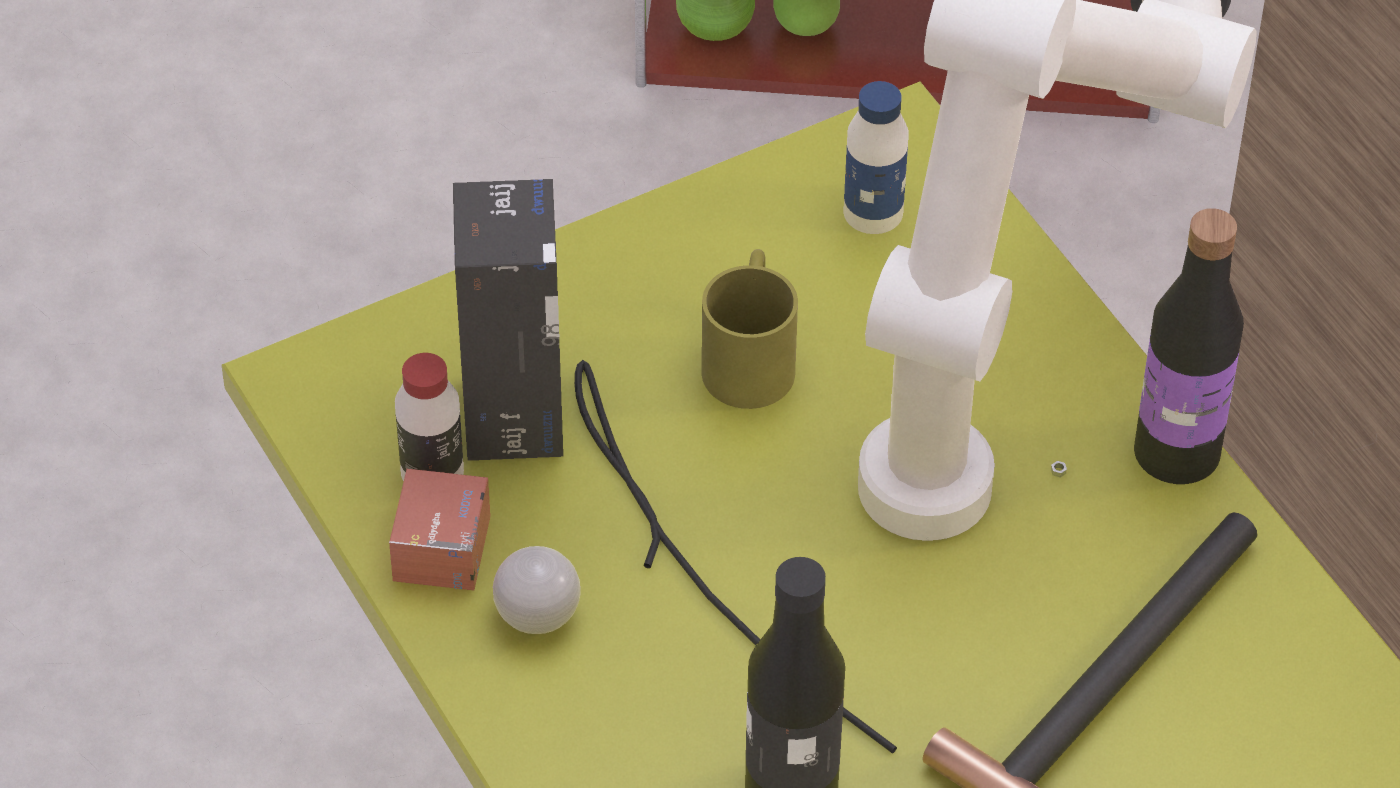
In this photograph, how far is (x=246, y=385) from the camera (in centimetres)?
267.7

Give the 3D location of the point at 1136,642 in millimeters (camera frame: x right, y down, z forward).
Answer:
(286, 163, 2508)

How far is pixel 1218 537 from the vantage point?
2.564 meters

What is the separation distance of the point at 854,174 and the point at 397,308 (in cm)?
34.0

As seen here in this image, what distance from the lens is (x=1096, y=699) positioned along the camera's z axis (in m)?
2.483

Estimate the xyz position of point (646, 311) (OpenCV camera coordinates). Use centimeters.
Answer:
(-3.8, -5.9, 272.3)

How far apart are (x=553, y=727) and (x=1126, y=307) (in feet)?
4.726

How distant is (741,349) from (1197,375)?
12.32 inches

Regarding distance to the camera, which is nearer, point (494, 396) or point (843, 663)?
point (843, 663)

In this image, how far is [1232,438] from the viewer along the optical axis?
3.397 m

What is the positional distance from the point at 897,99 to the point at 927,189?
27.5 cm

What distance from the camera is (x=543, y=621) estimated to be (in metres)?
2.507

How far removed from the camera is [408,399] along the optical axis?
8.377ft

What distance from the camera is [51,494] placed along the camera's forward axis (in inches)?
143.44

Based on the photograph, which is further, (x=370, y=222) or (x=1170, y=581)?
(x=370, y=222)

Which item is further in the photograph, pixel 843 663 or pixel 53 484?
pixel 53 484

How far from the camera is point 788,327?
2619mm
